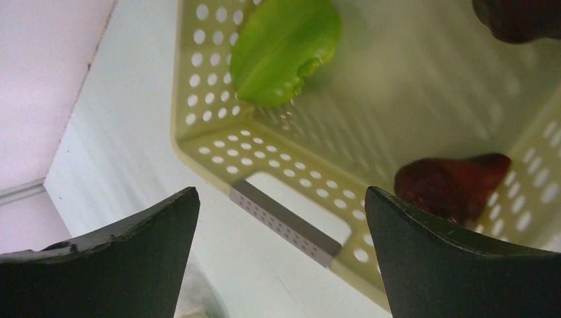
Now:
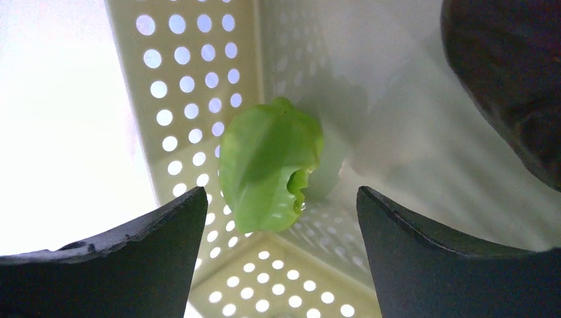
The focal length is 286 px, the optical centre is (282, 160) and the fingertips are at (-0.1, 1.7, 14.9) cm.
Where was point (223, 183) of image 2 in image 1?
[239, 48]
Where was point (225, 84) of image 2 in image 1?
out of view
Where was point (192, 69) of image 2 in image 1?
out of view
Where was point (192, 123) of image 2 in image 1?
out of view
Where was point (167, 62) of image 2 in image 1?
out of view
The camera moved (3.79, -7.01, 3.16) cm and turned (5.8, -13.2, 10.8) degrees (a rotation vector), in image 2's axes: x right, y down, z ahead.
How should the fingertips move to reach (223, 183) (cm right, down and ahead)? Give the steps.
Same point in image 1: (239, 48)
Lens distortion: small
Without the rotation = (239, 48) rotated by (-5.8, 13.2, -10.8) degrees = (289, 85)
Parallax in y = 85 - 183 = -98 px
Pixels from centre = 85 - 160 = -75 px
Depth = (focal length * move down - pixels from centre * move ahead) / parallax = (286 * (-7.01) - (-75) * 3.16) / (-98) = (-2004.86 - (-237)) / (-98) = -1767.86 / (-98) = 18.0 cm
Right of the camera = (x - centre x) * depth / focal length = (223 - 282) * 18.0 / 286 = -3.7 cm
Down from the camera = (y - centre y) * depth / focal length = (183 - 160) * 18.0 / 286 = 1.4 cm
From the fingertips = (right, down, depth) - fingertips = (-3.7, 1.4, 18.0) - (-0.1, 1.7, 14.9) = (-3.6, -0.3, 3.1) cm
Between the fingers? no
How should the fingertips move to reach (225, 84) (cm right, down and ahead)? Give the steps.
Same point in image 1: out of view, so can't triangulate
Estimated depth ~ 16.8 cm
Right of the camera = (x - centre x) * depth / focal length = (225 - 282) * 16.8 / 286 = -3.3 cm
Down from the camera = (y - centre y) * depth / focal length = (84 - 160) * 16.8 / 286 = -4.5 cm
From the fingertips = (right, down, depth) - fingertips = (-3.3, -4.5, 16.8) - (-0.1, 1.7, 14.9) = (-3.2, -6.2, 1.9) cm
Between the fingers? no
